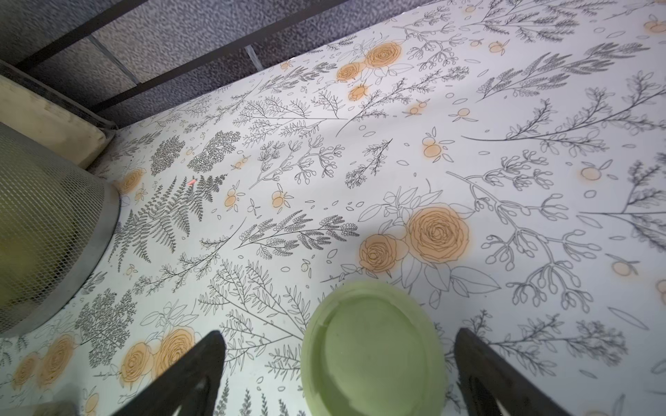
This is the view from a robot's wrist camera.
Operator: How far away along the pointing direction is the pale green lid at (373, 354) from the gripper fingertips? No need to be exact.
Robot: The pale green lid at (373, 354) is 0.02 m ahead.
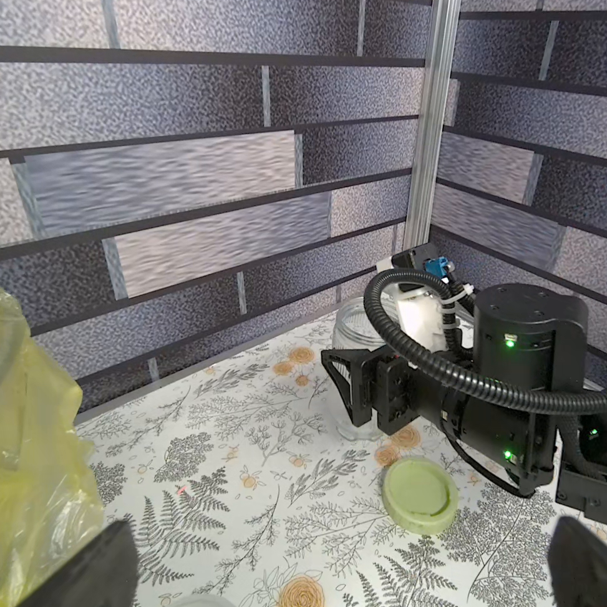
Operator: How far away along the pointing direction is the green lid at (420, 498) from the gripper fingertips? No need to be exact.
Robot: The green lid at (420, 498) is 0.25 m ahead.
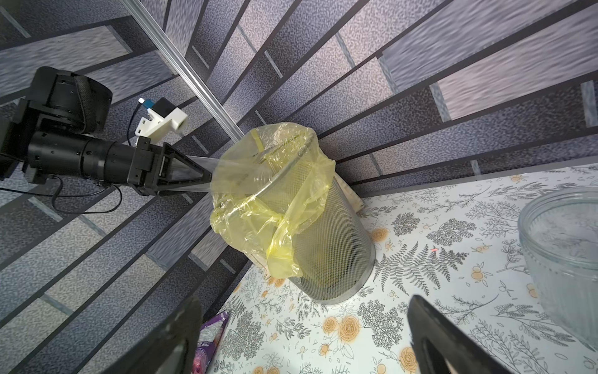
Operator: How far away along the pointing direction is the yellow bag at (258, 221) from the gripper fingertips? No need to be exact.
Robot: The yellow bag at (258, 221) is 0.18 m ahead.
